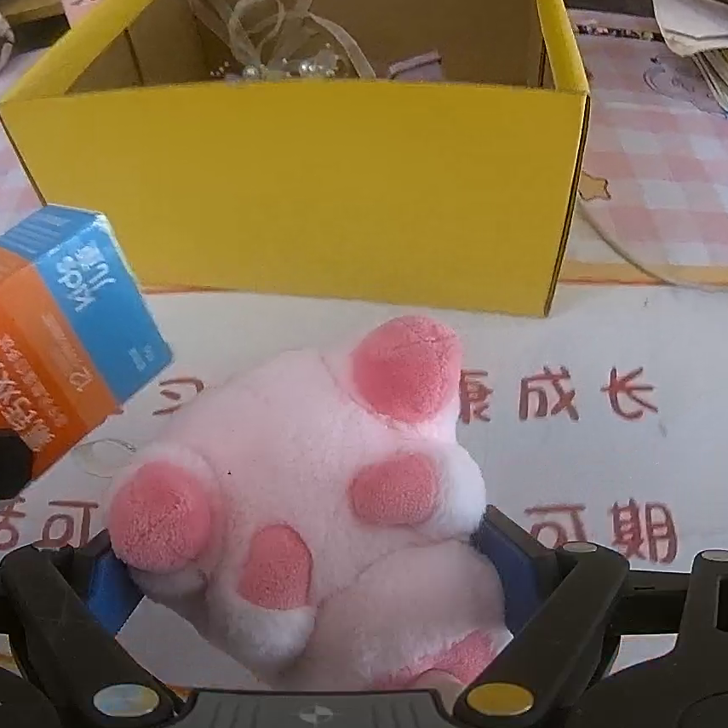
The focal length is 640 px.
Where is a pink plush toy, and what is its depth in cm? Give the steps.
Location: (323, 471)
Endpoints: (122, 560), (486, 492)
Size in the image = √((486 − 122)² + (560 − 492)²) = 370 px
True size ≈ 6.7 cm
Depth = focal length × true size ÷ size in the image = 640 × 6.7 ÷ 370 = 11.6 cm
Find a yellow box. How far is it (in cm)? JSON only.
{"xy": [333, 180], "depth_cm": 24.2}
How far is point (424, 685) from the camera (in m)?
0.099
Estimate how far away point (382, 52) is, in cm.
38.2
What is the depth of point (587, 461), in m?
0.239
